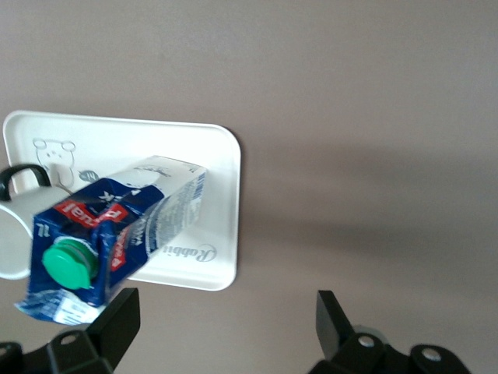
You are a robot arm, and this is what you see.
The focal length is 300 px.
Operator: Which of the green cap at <68, 260> or the black loop handle has the larger y coordinate if y increases upward in the image?
Robot: the black loop handle
Operator: From the camera's view, which side of the gripper, right or left, is opposite the side the green cap at <68, 260> is on?
Robot: right
Operator: From the camera's view, which way should the gripper move to get away from the green cap at <68, 260>: left or right?
Robot: right
